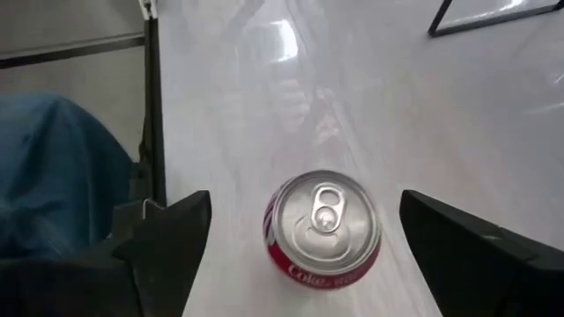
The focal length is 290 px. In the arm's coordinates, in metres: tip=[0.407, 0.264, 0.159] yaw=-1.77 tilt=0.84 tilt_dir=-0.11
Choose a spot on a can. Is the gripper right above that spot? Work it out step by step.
Can: pixel (322, 227)
Spot straight below the gripper: (308, 230)
Offset right in the image ~ 0.008 m
Offset up in the image ~ 0.002 m
Image right, in the arm's axes = (cos(yaw), sin(yaw)) = (cos(-1.77), sin(-1.77)) = (-0.198, -0.980)
Image up, in the arm's axes = (-sin(yaw), cos(yaw)) = (0.980, -0.198)
Move = offset right * image right + offset up * image up = 0.008 * (-0.198, -0.980) + 0.002 * (0.980, -0.198) = (0.000, -0.008) m
New position = tip + move = (0.407, 0.264) + (0.000, -0.008) = (0.407, 0.256) m
Length of the move = sqrt(0.000**2 + (-0.008)**2) = 0.008 m
Lined up (within 0.02 m)? 0.008 < 0.02, so yes
